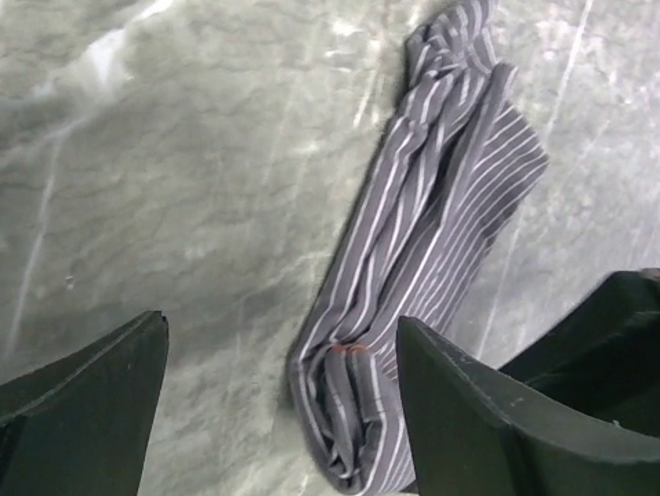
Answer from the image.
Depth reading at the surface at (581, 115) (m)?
0.36

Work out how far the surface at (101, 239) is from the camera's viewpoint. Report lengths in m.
0.15

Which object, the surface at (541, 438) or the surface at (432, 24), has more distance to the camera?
surface at (432, 24)

